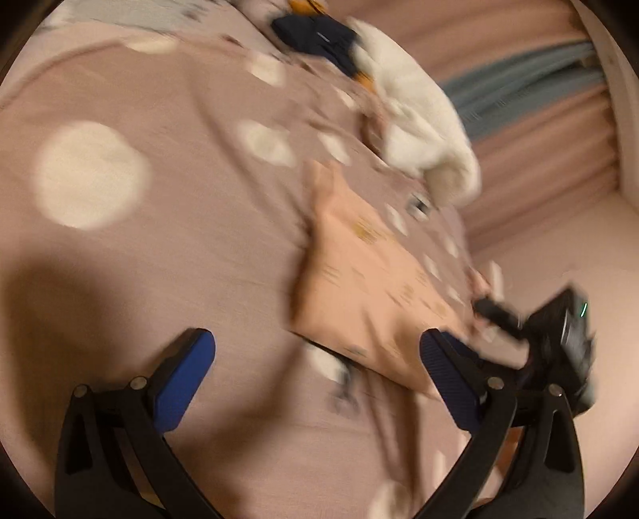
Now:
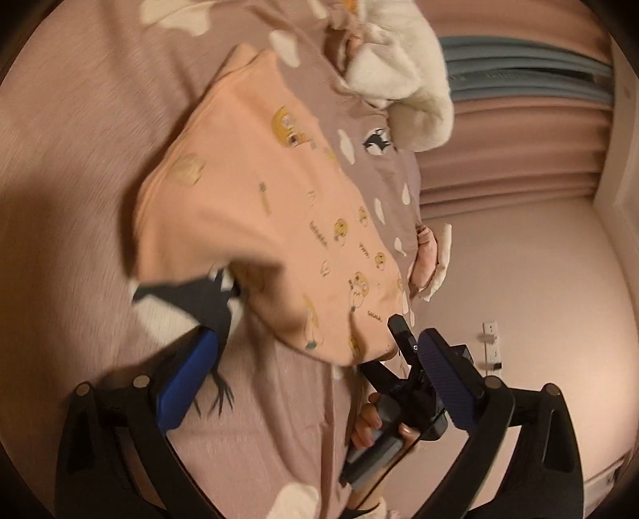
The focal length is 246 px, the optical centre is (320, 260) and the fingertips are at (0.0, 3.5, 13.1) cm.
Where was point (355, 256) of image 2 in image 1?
[421, 311]
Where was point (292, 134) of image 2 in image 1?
[369, 232]
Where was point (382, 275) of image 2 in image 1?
[444, 322]
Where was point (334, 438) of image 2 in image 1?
[418, 445]
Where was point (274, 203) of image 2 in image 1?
[367, 285]
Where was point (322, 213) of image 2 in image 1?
[394, 283]
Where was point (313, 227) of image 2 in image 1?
[390, 295]
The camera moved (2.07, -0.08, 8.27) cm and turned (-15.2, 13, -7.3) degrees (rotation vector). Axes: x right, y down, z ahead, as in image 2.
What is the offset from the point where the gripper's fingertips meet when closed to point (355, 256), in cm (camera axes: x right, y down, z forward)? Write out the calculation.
Same point in image 1: (421, 311)
Lens distortion: small
Without the rotation = (421, 311) rotated by (15.2, -13, 7.3) degrees = (356, 252)
Shift in y = 252 - 256 = -4 px, too small to triangulate
Depth by eye ≈ 25.9 cm
Right of the camera = (x - centre x) × depth / focal length = (355 - 320) × 25.9 / 246 = 3.7 cm
Down from the camera = (y - centre y) × depth / focal length = (256 - 260) × 25.9 / 246 = -0.4 cm
From the fingertips = (right, down, depth) - fingertips = (3.7, -0.4, 25.9) - (0.0, 3.5, 13.1) = (3.7, -3.9, 12.8) cm
Between the fingers? no
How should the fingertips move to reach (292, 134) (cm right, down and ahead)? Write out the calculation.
Same point in image 1: (369, 232)
Lens distortion: too large to triangulate
Depth by eye ≈ 16.2 cm
Right of the camera ≈ -2.0 cm
Down from the camera ≈ -9.2 cm
From the fingertips = (right, down, depth) - fingertips = (-2.0, -9.2, 16.2) - (0.0, 3.5, 13.1) = (-2.0, -12.7, 3.1) cm
Between the fingers? no
